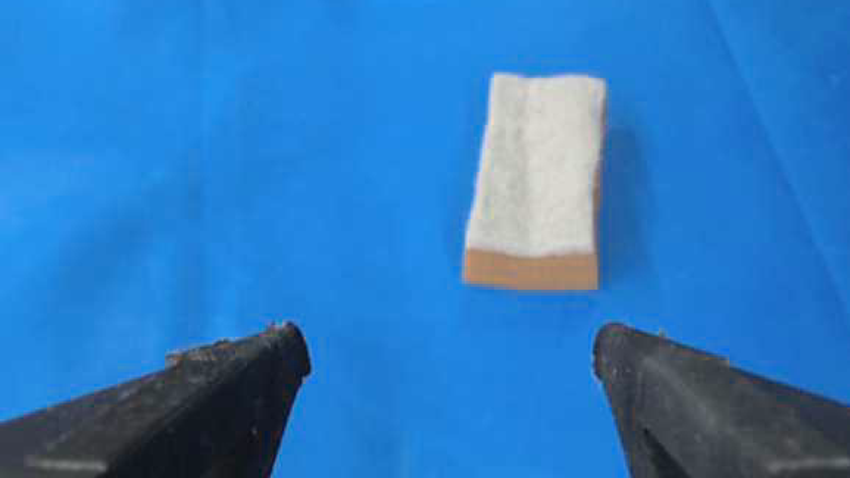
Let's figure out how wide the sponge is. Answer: Roughly 5.3 cm.
